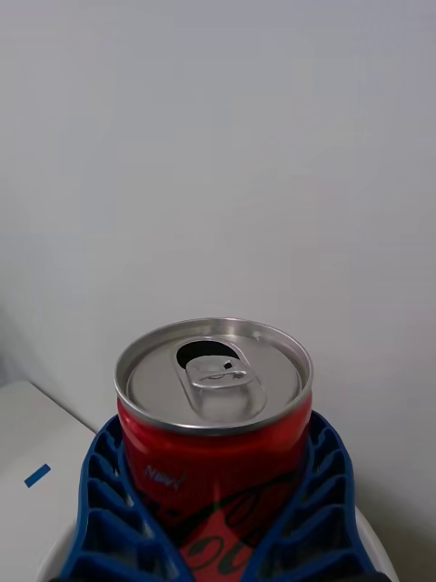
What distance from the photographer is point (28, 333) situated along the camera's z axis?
0.617 metres

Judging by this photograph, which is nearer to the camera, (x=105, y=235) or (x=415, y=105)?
(x=415, y=105)

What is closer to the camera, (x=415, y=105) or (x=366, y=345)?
(x=415, y=105)

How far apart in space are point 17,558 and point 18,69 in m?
0.560

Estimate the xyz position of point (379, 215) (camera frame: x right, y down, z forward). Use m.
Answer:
(0.087, -0.041, 0.188)

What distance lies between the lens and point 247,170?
0.730 feet

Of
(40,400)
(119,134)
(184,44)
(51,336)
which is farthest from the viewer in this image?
(40,400)

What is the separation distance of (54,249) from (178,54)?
0.938 ft

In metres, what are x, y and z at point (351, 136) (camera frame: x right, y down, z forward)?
(0.069, -0.079, 0.178)

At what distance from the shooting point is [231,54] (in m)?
0.197

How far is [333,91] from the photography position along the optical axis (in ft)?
0.570

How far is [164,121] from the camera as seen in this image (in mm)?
244

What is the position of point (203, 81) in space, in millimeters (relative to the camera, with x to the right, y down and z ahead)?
(-7, -128, 214)

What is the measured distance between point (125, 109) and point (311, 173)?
0.499ft

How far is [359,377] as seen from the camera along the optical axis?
9.34 inches

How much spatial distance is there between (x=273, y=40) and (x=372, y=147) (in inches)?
2.99

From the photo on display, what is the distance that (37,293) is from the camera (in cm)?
51.4

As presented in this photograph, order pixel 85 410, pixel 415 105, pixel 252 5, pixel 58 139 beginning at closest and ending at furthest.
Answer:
pixel 415 105
pixel 252 5
pixel 58 139
pixel 85 410

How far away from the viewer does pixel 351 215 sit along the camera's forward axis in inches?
7.73

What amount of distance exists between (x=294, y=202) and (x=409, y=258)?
0.232 feet

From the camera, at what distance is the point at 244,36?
19.0 cm

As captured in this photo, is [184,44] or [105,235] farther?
[105,235]

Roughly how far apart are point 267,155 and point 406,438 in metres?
0.204
